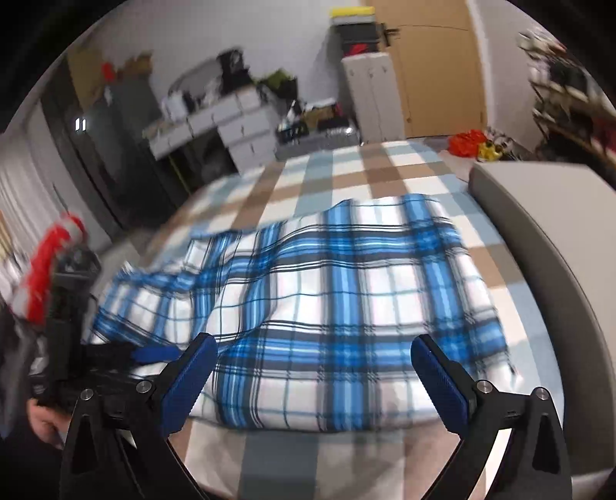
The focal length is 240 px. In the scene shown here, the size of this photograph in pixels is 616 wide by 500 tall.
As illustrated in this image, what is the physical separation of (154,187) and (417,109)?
213.9cm

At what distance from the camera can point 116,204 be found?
1.544 metres

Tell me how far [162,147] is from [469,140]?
2.067m

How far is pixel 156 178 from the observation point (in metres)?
1.413

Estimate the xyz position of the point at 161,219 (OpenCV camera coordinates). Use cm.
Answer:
(-130.7, -38.5, 168.6)

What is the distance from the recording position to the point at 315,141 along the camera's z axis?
1.080 meters

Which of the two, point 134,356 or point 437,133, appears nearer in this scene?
point 134,356

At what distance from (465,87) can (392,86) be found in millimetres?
957

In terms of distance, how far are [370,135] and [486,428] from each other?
147.8cm

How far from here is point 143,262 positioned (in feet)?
1.477

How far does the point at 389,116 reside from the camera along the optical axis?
3.748 feet

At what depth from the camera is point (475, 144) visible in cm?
114.3

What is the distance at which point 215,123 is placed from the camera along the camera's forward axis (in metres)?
1.198

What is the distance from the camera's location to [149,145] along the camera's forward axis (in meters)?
1.212

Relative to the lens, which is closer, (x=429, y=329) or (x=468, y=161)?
(x=429, y=329)

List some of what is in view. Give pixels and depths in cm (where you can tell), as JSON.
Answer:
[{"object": "plaid cloth", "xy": [346, 300]}, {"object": "wooden door", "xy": [435, 77], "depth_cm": 124.1}]

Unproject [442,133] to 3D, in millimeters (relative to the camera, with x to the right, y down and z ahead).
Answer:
(1074, -1112, 1578)

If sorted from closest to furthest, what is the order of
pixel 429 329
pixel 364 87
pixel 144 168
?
1. pixel 429 329
2. pixel 364 87
3. pixel 144 168
